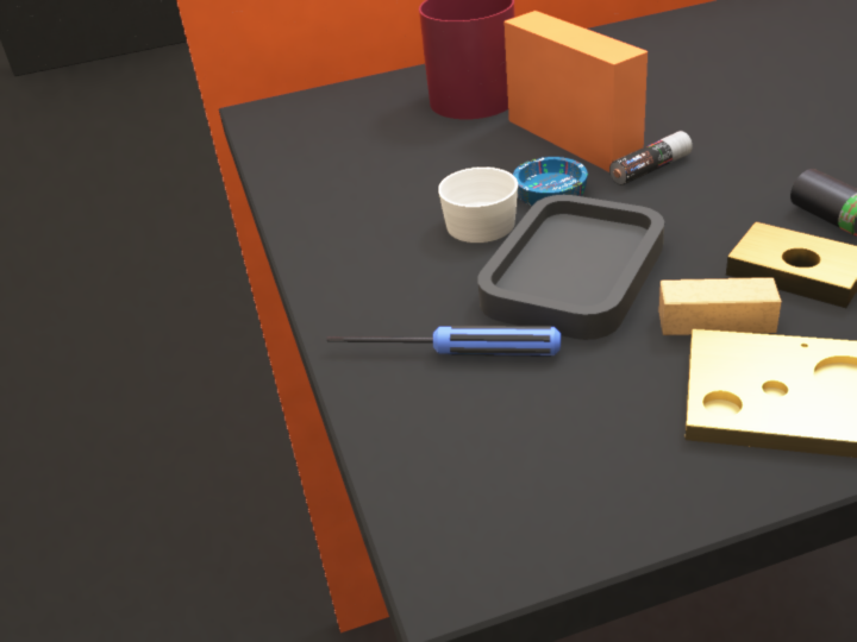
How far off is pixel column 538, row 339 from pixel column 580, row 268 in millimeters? 82 millimetres
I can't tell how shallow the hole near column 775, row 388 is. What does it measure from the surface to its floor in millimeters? 5 millimetres
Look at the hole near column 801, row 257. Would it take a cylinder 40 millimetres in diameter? nope
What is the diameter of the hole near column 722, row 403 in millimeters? 19 millimetres
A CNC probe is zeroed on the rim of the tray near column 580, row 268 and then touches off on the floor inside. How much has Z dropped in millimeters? 10 millimetres
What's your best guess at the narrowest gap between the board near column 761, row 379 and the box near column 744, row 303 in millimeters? 7 millimetres
